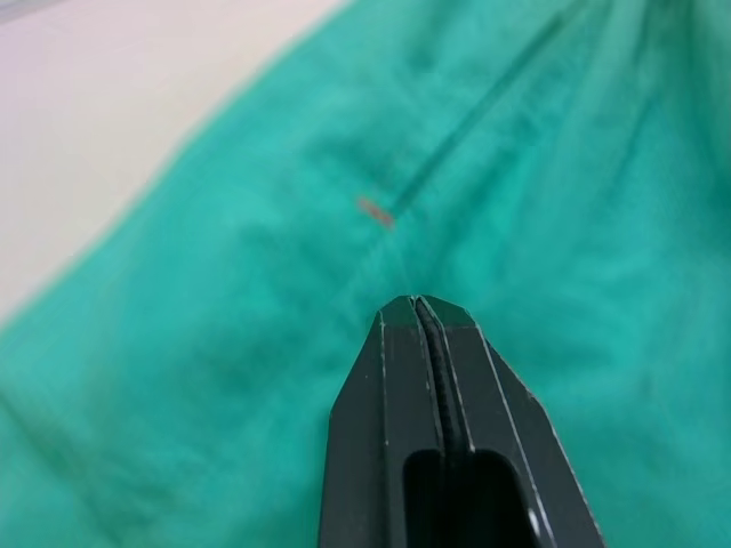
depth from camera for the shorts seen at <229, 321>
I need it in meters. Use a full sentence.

The camera sees the shorts seen at <229, 321> at a depth of 0.090 m.

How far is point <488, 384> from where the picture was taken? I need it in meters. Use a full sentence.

The range from the camera to point <488, 384> is 0.066 m.

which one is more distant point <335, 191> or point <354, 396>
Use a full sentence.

Looking at point <335, 191> and point <354, 396>, the one further back is point <335, 191>.

